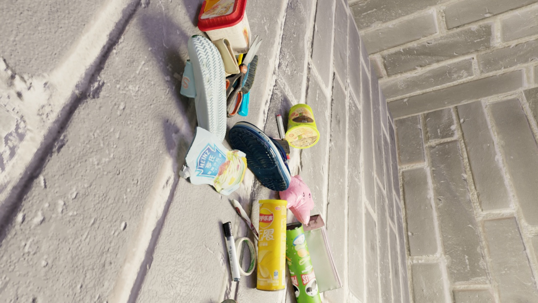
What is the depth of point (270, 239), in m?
0.900
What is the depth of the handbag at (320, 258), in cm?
118.5
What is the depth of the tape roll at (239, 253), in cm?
89.6
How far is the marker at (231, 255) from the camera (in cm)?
85.0
